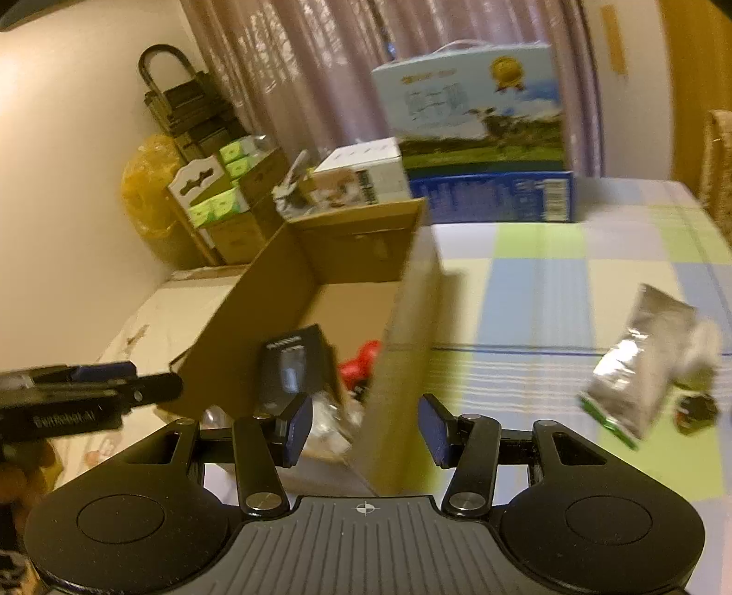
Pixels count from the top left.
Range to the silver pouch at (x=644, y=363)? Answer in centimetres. Approximately 24.6 centimetres
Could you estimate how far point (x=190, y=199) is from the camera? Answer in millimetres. Approximately 1341 millimetres
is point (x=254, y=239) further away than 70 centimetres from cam Yep
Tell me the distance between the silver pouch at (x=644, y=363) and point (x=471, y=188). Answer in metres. Approximately 0.381 metres
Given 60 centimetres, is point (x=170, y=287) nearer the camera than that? Nope
